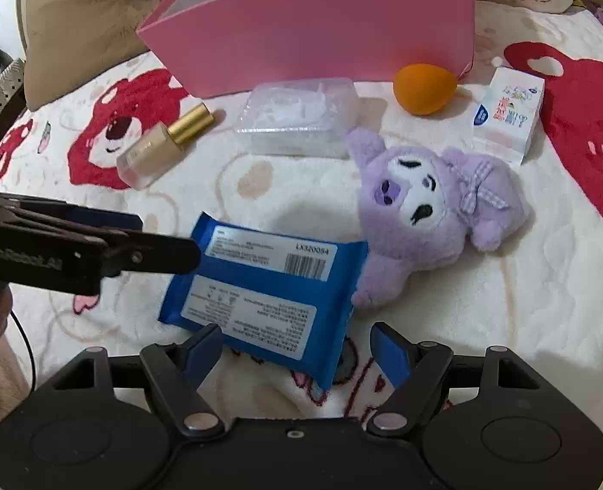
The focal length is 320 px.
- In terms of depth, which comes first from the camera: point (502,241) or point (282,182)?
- point (502,241)
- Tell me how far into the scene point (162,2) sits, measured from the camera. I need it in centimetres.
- 23.8 cm
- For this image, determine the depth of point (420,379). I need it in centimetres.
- 7.2 cm
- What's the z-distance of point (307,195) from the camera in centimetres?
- 22.0 cm
